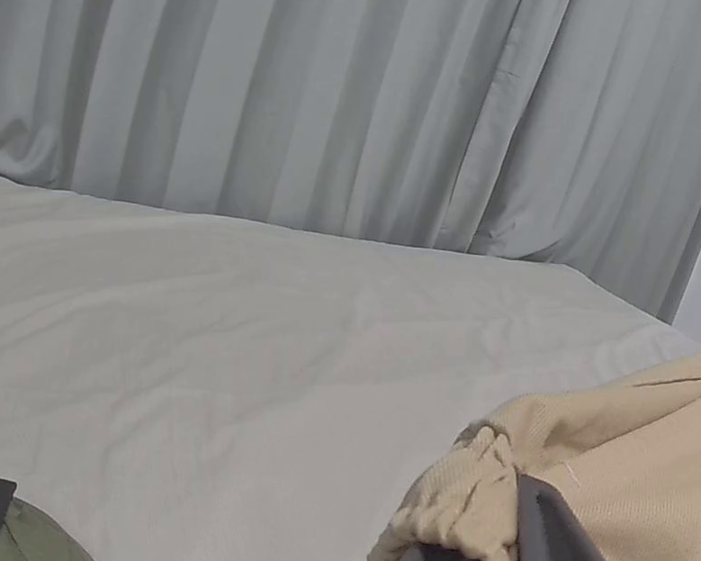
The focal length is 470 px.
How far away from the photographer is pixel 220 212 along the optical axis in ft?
3.875

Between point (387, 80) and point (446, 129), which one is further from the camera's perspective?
point (446, 129)

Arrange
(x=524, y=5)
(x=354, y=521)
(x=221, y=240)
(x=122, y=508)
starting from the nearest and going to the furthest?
1. (x=122, y=508)
2. (x=354, y=521)
3. (x=221, y=240)
4. (x=524, y=5)

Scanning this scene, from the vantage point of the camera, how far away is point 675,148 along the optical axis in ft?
4.873

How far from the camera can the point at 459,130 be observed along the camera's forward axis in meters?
1.271

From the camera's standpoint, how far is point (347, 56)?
3.550 ft

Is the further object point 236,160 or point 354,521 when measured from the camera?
point 236,160

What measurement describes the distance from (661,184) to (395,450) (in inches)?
66.01

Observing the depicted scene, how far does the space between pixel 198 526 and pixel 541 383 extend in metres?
0.536

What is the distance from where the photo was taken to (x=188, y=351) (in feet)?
1.882

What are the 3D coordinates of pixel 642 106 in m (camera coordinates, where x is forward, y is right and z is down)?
(1.371, 1.016, -0.628)

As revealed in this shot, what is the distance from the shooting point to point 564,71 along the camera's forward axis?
1.239 meters

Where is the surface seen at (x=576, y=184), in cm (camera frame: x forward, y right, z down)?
(141.7, 74.8, -32.4)

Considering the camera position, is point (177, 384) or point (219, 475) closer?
point (219, 475)

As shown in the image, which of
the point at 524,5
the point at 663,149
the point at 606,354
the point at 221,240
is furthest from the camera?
the point at 663,149

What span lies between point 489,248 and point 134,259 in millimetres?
1047

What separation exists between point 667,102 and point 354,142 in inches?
48.79

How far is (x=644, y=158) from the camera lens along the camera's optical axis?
4.951 feet

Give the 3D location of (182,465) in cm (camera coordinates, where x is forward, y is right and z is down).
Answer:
(40.8, -15.3, 16.0)

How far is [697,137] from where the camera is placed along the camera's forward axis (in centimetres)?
150.7

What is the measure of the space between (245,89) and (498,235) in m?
0.868

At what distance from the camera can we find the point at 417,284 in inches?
40.44

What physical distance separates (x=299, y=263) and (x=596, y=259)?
4.109ft
